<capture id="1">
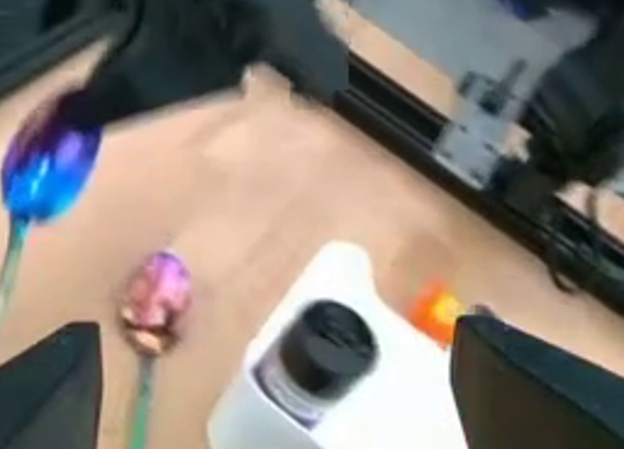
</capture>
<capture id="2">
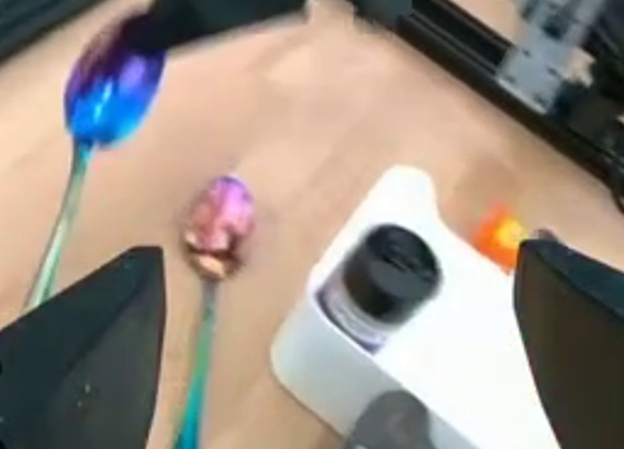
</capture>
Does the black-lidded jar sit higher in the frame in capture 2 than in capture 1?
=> Yes
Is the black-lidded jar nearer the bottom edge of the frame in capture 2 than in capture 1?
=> No
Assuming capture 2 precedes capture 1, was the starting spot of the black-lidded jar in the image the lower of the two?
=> No
